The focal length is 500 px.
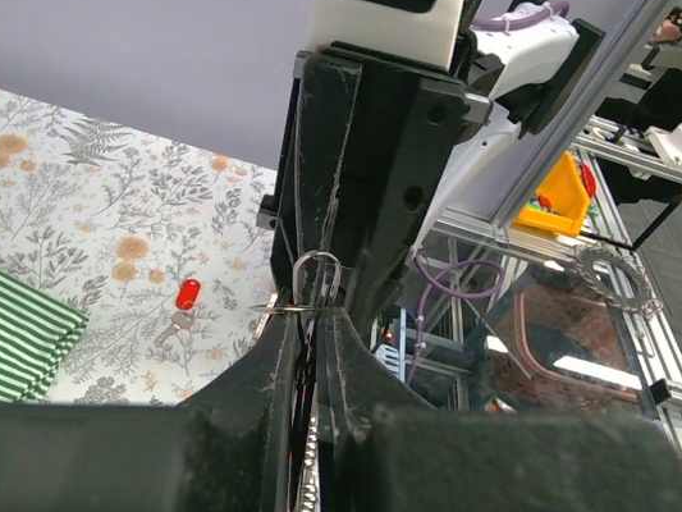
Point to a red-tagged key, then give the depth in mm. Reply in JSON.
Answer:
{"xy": [184, 300], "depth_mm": 603}

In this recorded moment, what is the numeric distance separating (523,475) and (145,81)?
88.2cm

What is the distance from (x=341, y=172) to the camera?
20.0 centimetres

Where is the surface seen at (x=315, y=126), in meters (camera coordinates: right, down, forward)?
(-0.010, -0.050, 0.189)

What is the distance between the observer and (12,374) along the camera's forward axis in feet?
1.551

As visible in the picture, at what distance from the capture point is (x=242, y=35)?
0.730 m

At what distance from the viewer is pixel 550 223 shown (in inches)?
35.93

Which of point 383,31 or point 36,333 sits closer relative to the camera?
point 383,31

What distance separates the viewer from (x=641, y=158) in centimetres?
126.3

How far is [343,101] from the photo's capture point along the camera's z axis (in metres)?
0.186

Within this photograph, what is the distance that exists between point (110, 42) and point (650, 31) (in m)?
0.768

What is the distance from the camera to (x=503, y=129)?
0.533 meters

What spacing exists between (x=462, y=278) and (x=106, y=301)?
514 millimetres

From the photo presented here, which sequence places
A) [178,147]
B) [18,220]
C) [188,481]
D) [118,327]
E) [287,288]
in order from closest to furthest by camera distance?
[188,481], [287,288], [118,327], [18,220], [178,147]

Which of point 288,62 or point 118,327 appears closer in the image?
point 118,327

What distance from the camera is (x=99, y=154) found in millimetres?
734

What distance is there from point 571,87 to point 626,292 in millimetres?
500

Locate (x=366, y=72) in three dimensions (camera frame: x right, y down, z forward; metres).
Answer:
(0.010, -0.071, 0.192)
